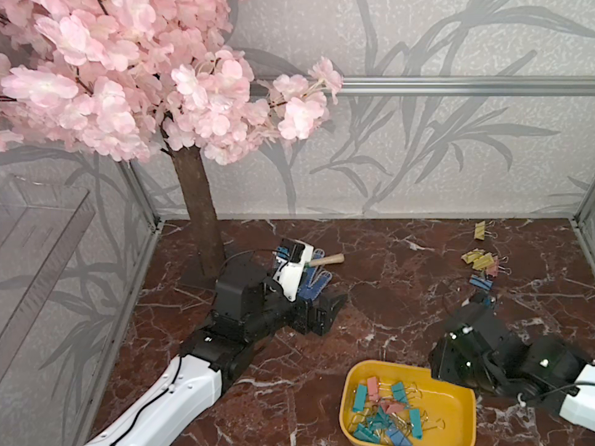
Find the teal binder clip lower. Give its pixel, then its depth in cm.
(362, 395), 89.1 cm
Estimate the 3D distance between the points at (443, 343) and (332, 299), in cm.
18.2
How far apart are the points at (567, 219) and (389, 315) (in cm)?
59.1
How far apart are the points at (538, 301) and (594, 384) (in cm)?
60.8
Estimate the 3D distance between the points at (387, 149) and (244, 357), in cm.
69.0
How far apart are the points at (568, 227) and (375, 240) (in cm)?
52.4
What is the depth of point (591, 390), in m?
0.488
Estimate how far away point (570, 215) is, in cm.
127.2
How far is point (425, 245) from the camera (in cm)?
117.2
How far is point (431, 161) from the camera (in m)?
1.150
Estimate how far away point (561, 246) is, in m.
1.175
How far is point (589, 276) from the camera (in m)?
1.112
